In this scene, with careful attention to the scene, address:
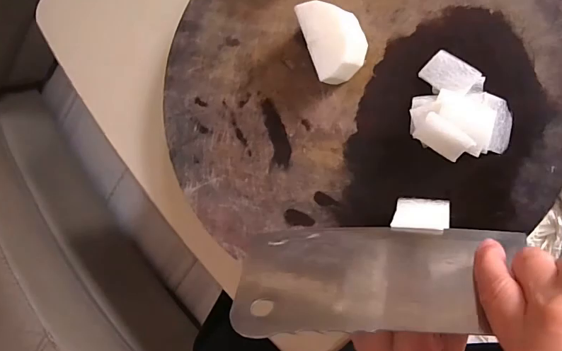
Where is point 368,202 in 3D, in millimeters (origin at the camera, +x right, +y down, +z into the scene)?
(57, 17, 281)

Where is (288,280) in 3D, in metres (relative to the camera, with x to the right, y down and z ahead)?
(0.003, 0.056, 0.231)

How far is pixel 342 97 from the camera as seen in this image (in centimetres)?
28.6

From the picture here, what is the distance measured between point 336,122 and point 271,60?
2.70 inches

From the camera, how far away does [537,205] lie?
0.233 meters

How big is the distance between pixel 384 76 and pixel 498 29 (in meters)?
0.079

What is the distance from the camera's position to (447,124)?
0.771 ft

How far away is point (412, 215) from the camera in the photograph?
256 millimetres

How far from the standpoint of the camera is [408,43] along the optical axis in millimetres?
266

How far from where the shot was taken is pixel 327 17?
0.253m

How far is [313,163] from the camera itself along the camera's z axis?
297 mm

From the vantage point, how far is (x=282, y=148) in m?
0.308

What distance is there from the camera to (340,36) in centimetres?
25.2

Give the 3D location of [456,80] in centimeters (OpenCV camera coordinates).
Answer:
(10.2, -6.1, 24.6)
